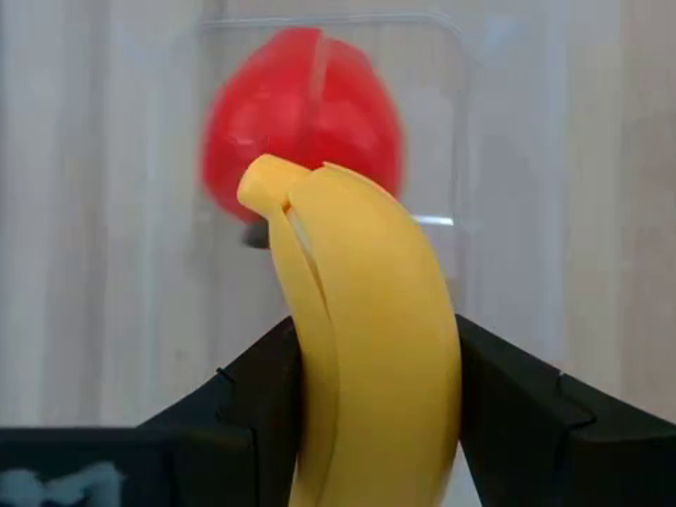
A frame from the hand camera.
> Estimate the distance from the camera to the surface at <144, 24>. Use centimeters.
about 17.4 cm
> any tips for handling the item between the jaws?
Hold it firmly around the middle without squeezing too hard, since there's a split along its side.
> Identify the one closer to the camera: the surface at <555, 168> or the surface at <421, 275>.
the surface at <421, 275>
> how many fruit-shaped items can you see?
Two
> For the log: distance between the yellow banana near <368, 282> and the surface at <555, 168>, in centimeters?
about 11.1 cm
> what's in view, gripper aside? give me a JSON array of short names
["yellow banana", "round red fruit", "clear plastic container", "pale wood-look surface"]
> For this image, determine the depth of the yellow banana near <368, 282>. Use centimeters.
about 7.9 cm
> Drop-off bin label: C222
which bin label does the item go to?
C222
